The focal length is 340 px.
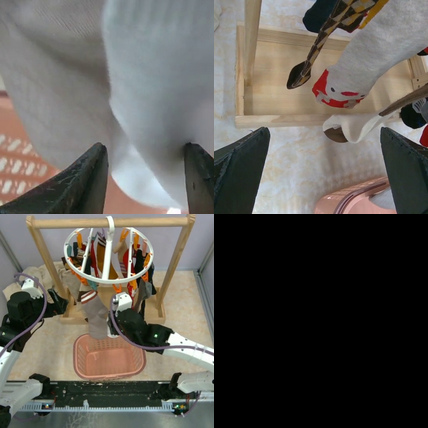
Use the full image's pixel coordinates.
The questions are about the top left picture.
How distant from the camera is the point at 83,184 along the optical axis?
0.338ft

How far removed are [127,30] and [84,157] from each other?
0.157 ft

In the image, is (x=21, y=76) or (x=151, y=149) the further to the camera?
(x=21, y=76)

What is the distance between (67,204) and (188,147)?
64 mm

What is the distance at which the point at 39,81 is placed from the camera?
7.75 inches

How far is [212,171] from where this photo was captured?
0.338 ft

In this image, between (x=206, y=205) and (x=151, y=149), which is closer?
(x=206, y=205)

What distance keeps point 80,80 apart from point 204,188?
11.4 cm

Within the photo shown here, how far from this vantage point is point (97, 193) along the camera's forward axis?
120mm

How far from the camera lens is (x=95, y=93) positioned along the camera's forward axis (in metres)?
0.19

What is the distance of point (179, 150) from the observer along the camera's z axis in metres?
0.15

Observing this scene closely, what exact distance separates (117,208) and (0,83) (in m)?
0.23

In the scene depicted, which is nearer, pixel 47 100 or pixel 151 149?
pixel 151 149

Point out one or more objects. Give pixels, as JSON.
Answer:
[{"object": "hanging white sock", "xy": [201, 29]}]

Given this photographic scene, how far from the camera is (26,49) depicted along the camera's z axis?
18.7cm

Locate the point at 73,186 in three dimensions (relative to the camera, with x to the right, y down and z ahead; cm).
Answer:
(-0.9, 2.2, 9.7)

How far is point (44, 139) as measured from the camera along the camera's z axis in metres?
0.23

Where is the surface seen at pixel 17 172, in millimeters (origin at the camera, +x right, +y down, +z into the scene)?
(-91, 67, 370)
